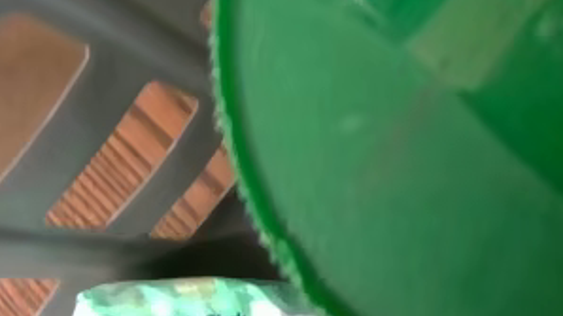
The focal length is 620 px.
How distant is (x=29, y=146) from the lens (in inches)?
3.22

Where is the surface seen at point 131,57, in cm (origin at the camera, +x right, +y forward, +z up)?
(-1.8, 8.3, 1.2)

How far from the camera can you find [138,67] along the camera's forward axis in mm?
85

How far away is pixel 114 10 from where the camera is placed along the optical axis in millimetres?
76

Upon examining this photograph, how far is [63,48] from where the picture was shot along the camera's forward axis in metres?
0.076

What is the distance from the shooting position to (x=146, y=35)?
8.2cm

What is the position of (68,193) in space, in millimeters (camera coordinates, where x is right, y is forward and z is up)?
(-29, 92, -5)

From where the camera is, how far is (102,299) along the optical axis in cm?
10.8

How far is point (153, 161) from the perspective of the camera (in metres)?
0.099

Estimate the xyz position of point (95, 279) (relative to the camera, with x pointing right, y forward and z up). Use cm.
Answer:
(-3.1, 11.0, -2.1)

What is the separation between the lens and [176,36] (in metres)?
0.085

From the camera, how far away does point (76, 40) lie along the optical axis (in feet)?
0.249
